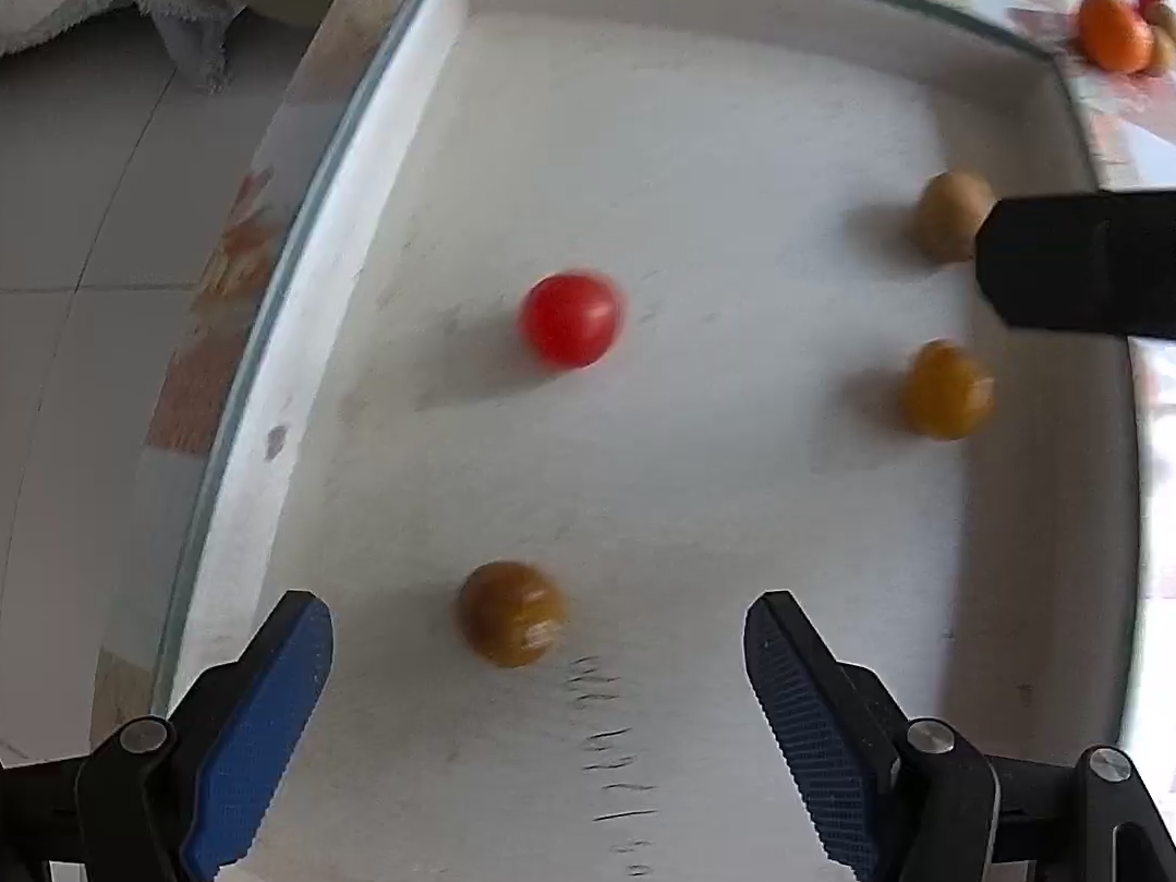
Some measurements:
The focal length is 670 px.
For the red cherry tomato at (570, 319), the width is 2.3 cm.
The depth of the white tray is 17.9 cm.
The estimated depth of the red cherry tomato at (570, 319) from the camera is 14.4 cm.
